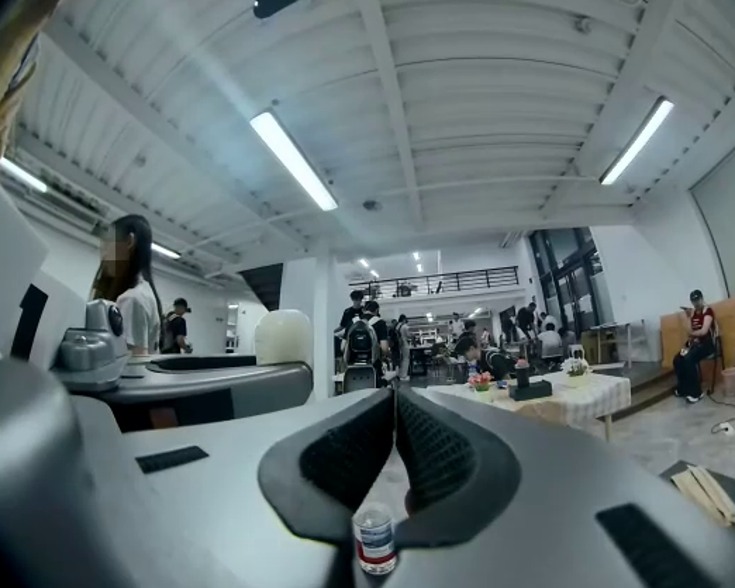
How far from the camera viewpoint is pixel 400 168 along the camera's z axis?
2.047 m

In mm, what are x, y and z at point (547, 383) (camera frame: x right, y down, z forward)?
(1121, 592, 1026)

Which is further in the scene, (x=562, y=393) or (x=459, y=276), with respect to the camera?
(x=459, y=276)

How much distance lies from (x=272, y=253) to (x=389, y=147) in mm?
2773

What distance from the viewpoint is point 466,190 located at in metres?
2.325

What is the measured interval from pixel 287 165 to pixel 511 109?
6.619 ft

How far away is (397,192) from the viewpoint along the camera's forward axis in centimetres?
220.5

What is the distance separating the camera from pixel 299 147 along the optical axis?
1.498 m

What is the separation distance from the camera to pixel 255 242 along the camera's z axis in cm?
361.5

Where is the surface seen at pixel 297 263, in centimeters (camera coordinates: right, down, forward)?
(-127.6, -54.1, 381.4)

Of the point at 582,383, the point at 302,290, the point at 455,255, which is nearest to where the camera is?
the point at 582,383

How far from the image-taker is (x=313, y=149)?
182.5 cm

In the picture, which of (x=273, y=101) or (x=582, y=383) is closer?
(x=582, y=383)

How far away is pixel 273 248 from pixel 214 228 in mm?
1055

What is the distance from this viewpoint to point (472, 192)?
233.5cm

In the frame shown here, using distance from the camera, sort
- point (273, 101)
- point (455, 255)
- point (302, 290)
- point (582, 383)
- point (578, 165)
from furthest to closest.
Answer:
point (455, 255) → point (302, 290) → point (578, 165) → point (273, 101) → point (582, 383)

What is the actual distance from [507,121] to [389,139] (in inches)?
44.30

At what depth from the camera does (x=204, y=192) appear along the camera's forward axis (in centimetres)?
225.7

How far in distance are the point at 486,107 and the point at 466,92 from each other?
0.802 feet

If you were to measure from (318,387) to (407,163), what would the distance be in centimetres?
300.4

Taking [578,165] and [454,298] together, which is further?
[454,298]

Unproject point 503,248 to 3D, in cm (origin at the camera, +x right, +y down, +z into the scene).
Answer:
(332.1, -111.7, 452.3)

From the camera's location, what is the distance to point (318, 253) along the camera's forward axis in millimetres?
3396
